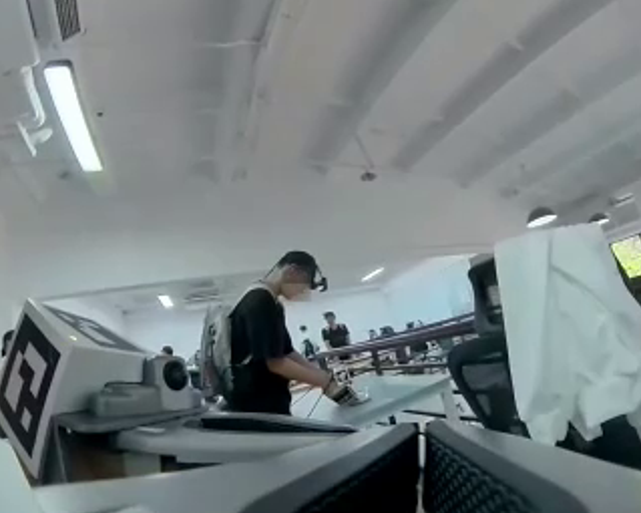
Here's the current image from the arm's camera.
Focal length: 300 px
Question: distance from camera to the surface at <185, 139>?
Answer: 3.51 m.

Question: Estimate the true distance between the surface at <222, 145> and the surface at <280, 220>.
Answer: 1.20 m.

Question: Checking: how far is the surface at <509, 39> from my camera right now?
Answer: 2.52 m.

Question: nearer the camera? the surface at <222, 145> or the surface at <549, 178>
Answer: The surface at <222, 145>.

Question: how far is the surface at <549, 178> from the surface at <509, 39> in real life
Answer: 3.10 m.

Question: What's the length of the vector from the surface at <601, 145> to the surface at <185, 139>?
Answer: 6.08 m.

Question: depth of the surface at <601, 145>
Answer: 3.45 m.

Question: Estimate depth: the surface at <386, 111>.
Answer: 3.57 m.

